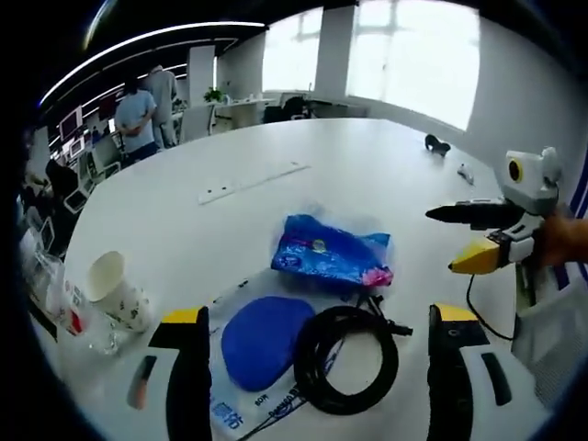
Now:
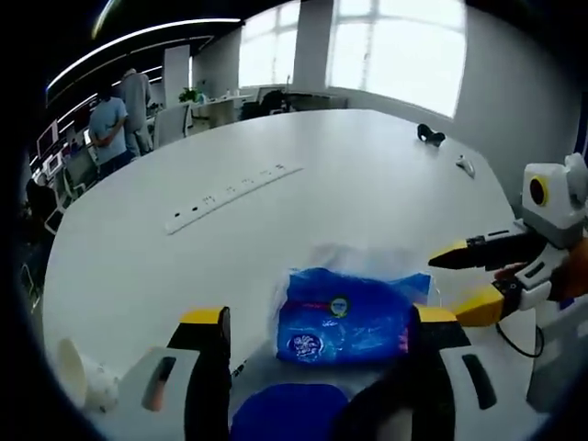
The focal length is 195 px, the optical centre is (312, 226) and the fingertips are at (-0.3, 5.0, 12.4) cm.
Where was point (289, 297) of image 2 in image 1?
[286, 230]
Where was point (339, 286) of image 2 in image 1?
[320, 231]
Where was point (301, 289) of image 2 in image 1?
[294, 227]
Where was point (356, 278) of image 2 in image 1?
[332, 228]
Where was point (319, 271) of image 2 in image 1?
[307, 217]
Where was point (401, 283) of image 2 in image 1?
[366, 237]
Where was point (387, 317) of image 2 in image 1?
[353, 259]
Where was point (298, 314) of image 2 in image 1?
[290, 244]
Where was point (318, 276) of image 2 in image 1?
[306, 220]
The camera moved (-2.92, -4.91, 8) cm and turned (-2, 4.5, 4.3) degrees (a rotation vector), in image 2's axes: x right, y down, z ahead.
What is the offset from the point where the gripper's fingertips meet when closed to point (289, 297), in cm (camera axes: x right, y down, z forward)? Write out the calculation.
In image 1: (286, 230)
Lens distortion: small
With the camera's turn undone = (286, 230) rotated by (2, -4.5, -4.3) degrees = (270, 226)
Shift in y = 226 - 297 = -71 px
Pixels from centre = 226 - 226 = 0 px
Depth = (focal length * move down - pixels from centre * move ahead) / shift = (195 * (-4.91) - 0 * 8) / (-71) = (-957.45 - 0) / (-71) = -957.45 / (-71) = 13.5 cm
Right of the camera ~ -1.6 cm
Down from the camera ~ 5.2 cm
From the fingertips = (right, down, depth) - fingertips = (-1.6, 5.2, 13.5) - (-0.3, 5.0, 12.4) = (-1.3, 0.2, 1.1) cm
Would the fingertips close on that exact spot? maybe
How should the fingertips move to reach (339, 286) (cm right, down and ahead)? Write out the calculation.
In image 1: (320, 231)
Lens distortion: small
With the camera's turn undone = (320, 231) rotated by (2, -4.5, -4.3) degrees = (305, 224)
Shift in y = 224 - 286 = -62 px
Pixels from centre = 224 - 226 = -2 px
Depth = (focal length * move down - pixels from centre * move ahead) / shift = (195 * (-4.91) - (-2) * 8) / (-62) = (-957.45 - (-16)) / (-62) = -941.45 / (-62) = 15.2 cm
Right of the camera ~ 2.2 cm
Down from the camera ~ 4.9 cm
From the fingertips = (right, down, depth) - fingertips = (2.2, 4.9, 15.2) - (-0.3, 5.0, 12.4) = (2.5, -0.1, 2.8) cm
Would the fingertips close on that exact spot? no
